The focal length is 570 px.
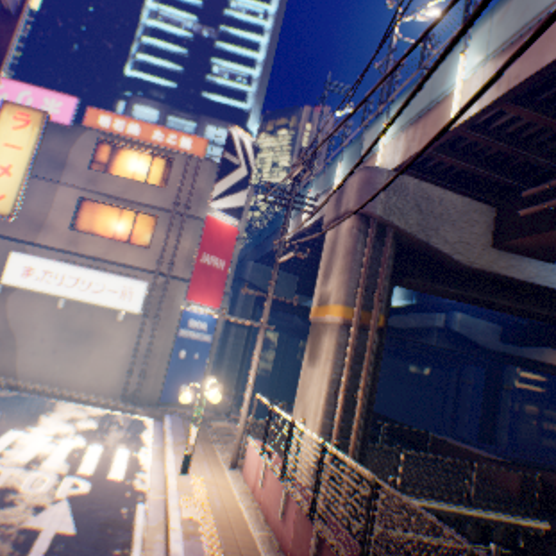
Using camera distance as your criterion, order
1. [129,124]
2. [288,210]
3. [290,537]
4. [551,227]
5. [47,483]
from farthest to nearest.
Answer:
[129,124], [288,210], [551,227], [47,483], [290,537]

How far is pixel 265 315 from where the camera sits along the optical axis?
17.8 m

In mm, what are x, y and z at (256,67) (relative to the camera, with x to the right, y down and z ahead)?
(-2212, -22496, 57828)

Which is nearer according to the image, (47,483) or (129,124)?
(47,483)

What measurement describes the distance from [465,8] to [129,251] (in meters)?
18.6

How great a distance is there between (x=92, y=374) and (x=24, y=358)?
295 cm

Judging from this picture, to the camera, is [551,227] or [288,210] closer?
[551,227]

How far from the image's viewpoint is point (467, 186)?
16993mm

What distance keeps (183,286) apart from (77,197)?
6.45 metres

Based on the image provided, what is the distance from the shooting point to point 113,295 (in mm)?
26372

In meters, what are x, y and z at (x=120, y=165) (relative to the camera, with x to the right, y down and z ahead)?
(-7.67, -5.67, 27.59)

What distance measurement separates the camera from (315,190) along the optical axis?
1050 inches

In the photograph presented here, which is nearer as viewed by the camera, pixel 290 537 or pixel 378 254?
pixel 290 537

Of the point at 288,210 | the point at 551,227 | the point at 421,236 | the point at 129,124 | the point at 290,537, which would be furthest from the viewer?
the point at 129,124

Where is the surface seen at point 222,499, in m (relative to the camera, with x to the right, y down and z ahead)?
(-1.25, 4.93, 13.98)

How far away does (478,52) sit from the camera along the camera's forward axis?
12.4m

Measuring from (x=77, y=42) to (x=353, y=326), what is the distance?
50522 millimetres

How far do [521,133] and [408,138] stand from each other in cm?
345

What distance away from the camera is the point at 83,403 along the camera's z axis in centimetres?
2438

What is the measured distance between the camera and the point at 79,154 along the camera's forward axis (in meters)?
26.7

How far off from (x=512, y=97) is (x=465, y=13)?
326 cm

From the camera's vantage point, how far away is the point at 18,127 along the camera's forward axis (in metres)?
16.5

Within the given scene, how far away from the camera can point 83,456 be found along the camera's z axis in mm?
15919
